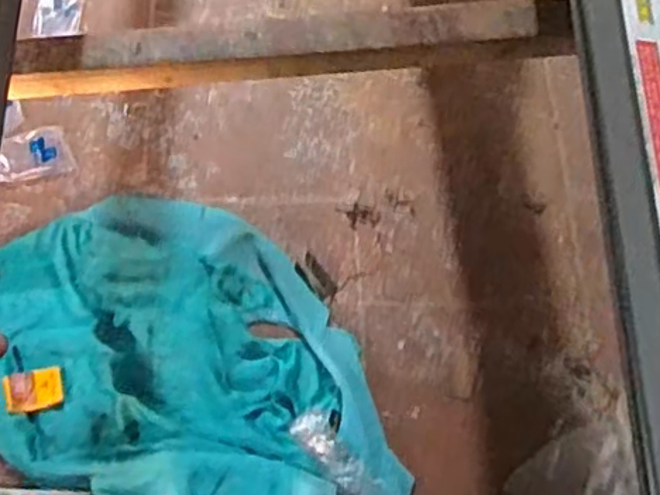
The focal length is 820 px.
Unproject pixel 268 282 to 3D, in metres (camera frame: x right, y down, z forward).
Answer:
(-0.116, 0.059, 1.484)

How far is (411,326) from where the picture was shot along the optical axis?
1.536 m

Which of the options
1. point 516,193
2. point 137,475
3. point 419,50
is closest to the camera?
point 419,50

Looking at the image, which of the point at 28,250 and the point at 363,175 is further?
the point at 363,175

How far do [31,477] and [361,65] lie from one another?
3.137 feet

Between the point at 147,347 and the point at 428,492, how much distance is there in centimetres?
52.2

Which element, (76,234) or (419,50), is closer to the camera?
(419,50)

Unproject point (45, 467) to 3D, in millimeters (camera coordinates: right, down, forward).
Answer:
(-472, 358, 1361)

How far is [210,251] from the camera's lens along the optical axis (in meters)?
1.482

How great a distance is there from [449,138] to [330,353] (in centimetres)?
50.4

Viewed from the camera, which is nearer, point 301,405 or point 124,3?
point 301,405

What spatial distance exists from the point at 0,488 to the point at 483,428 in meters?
0.810

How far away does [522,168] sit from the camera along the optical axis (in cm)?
163.0

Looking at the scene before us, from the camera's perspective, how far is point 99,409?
4.592 ft

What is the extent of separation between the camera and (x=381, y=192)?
5.195ft

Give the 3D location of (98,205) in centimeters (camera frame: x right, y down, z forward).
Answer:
(-42.9, -7.7, 146.7)

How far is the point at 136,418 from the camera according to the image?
4.615 feet

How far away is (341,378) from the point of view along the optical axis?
4.739 ft

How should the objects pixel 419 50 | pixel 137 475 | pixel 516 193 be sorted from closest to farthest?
1. pixel 419 50
2. pixel 137 475
3. pixel 516 193

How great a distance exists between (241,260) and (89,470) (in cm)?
43.2

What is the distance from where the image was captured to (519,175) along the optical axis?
5.366 ft

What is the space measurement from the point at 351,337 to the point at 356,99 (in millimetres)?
479

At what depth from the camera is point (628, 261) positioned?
0.560 meters
